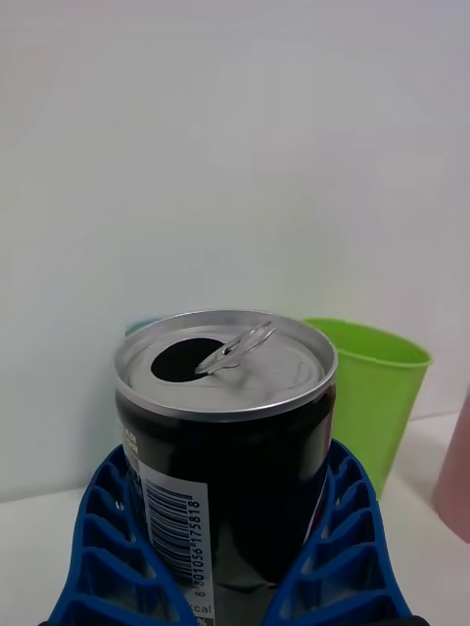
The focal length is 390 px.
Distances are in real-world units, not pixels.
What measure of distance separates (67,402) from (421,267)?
0.559 metres

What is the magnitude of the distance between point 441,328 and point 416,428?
0.672 ft

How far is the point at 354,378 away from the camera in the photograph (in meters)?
0.409

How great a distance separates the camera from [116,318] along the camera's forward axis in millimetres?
416

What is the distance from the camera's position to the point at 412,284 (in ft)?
2.062

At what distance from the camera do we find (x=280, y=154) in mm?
449

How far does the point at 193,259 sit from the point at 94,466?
0.892 feet

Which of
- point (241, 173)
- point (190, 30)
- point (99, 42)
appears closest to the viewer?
point (99, 42)

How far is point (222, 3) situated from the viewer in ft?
1.227

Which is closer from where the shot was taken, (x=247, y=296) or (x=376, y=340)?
(x=247, y=296)

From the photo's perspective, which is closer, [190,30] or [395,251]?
[190,30]

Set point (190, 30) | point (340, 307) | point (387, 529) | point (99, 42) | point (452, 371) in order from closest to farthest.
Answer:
point (99, 42) → point (190, 30) → point (387, 529) → point (340, 307) → point (452, 371)

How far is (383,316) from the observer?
0.619 meters

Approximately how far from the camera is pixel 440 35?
1.662ft

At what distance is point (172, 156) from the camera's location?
39.3 centimetres

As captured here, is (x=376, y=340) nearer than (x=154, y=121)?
No

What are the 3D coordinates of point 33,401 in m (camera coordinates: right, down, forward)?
(-0.209, 0.091, 0.401)

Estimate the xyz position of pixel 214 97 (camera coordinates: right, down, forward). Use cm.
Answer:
(-1.9, -22.5, 39.6)

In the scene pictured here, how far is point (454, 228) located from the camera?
0.637 m

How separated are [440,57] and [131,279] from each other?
1.672 feet

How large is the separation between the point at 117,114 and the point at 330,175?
10.53 inches

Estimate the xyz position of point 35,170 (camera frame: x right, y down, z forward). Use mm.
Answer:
(-177, -129, 342)

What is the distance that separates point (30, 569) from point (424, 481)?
1.739 ft
